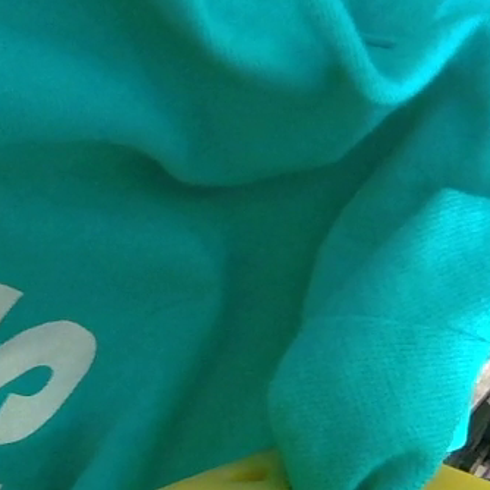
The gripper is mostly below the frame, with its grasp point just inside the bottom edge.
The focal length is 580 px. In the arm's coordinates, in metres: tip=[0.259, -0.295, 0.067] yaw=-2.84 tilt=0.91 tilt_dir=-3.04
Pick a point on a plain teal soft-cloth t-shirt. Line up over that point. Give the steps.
Plain teal soft-cloth t-shirt: at (213, 184)
Where the gripper would land: (175, 370)
Offset right in the picture ≈ 0.013 m
Offset up in the picture ≈ 0.037 m
Picture right, in the arm's axes = (cos(yaw), sin(yaw)) = (cos(-2.84), sin(-2.84)) = (-0.955, -0.297)
Picture up, in the arm's axes = (-sin(yaw), cos(yaw)) = (0.297, -0.955)
Move = offset right × picture right + offset up × picture up = 0.013 × (-0.955, -0.297) + 0.037 × (0.297, -0.955) = (-0.001, -0.039) m
Goal = tip + move = (0.259, -0.295) + (-0.001, -0.039) = (0.258, -0.334) m
Length of the move = √((-0.001)² + (-0.039)²) = 0.039 m
Lined up to begin with (within 0.02 m)? 0.039 ≥ 0.02, so no
